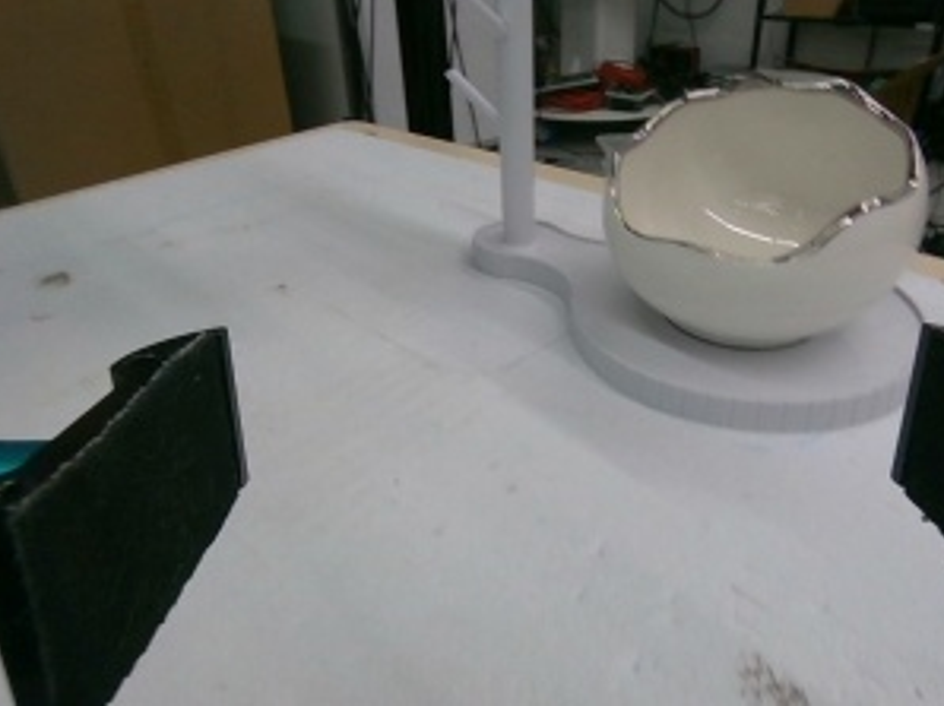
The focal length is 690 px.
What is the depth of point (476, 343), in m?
0.35
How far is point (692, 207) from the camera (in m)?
0.35
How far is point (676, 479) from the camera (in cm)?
26.1
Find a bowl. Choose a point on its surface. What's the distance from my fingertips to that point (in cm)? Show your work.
Where the fingertips would meet: at (547, 378), depth ≈ 11.2 cm
Bowl: at (768, 213), depth ≈ 34.7 cm
Ahead = object depth - fingertip depth = 34.7 - 11.2 = 23.5 cm
Right of the fingertips ≈ 13.1 cm
Down from the fingertips ≈ -6.6 cm
Straight-line distance = √(ahead² + right² + down²) = √(23.5² + 13.1² + (-6.6)²) = 27.7 cm
